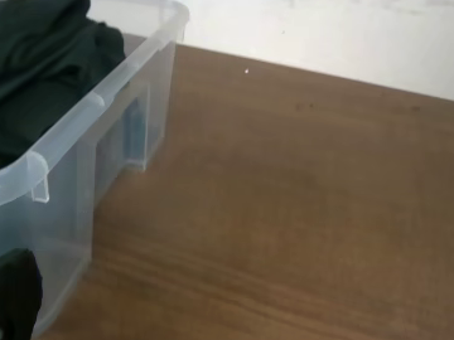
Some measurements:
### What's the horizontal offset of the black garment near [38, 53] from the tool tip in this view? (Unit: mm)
116 millimeters to the left

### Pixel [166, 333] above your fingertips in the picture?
no

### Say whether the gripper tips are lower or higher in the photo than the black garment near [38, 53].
lower

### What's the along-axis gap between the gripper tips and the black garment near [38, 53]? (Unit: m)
0.161 meters

